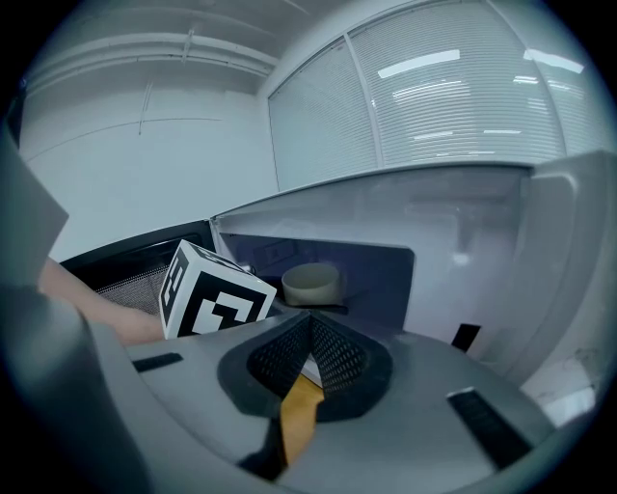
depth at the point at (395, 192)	52 millimetres.
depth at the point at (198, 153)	1128 millimetres.
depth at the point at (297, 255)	436 millimetres.
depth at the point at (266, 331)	73 millimetres.
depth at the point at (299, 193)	85 millimetres.
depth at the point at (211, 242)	243 millimetres.
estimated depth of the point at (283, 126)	1245 millimetres.
